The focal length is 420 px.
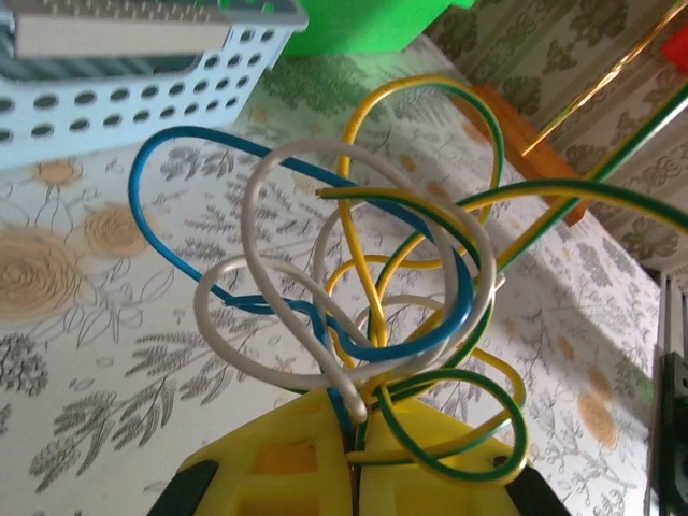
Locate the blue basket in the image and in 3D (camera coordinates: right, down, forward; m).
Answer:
[129, 97], at (-0.096, -0.071, 0.182)

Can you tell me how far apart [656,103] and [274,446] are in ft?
2.215

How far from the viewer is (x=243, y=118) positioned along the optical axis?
0.277m

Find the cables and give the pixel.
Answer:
[366,269]

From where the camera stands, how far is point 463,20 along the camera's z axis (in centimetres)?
64.7

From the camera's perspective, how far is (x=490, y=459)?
6.2 cm

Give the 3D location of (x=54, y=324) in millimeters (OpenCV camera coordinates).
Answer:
(-107, 24, 152)

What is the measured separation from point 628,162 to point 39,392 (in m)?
0.690

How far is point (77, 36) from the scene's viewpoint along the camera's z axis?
0.128 meters

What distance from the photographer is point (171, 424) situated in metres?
0.154

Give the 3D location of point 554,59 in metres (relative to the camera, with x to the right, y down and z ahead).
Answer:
(0.297, -0.286, 0.596)

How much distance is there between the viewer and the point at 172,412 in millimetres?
157

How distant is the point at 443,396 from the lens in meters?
0.236

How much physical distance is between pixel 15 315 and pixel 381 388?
5.55 inches

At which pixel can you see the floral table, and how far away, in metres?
(97, 355), 0.154 metres

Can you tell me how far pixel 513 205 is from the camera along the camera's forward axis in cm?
44.1

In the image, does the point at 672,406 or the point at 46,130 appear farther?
the point at 672,406

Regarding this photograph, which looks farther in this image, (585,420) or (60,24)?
(585,420)

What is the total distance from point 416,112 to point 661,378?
14.19 inches

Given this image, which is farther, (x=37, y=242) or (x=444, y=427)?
(x=37, y=242)
